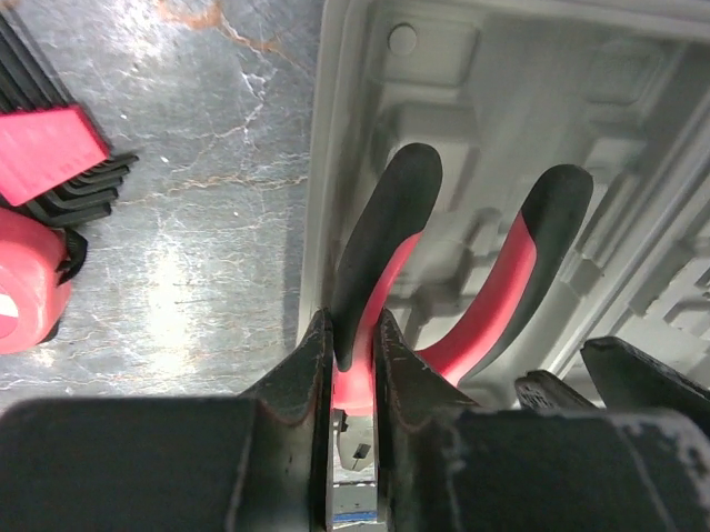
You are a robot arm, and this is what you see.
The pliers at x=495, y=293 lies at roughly 0.122 m from the camera.
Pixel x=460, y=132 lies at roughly 0.138 m from the camera.
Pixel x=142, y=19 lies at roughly 0.114 m from the camera.
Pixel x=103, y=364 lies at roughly 0.202 m from the camera.
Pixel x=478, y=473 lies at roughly 0.031 m from the camera.
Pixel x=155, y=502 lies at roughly 0.029 m from the camera.
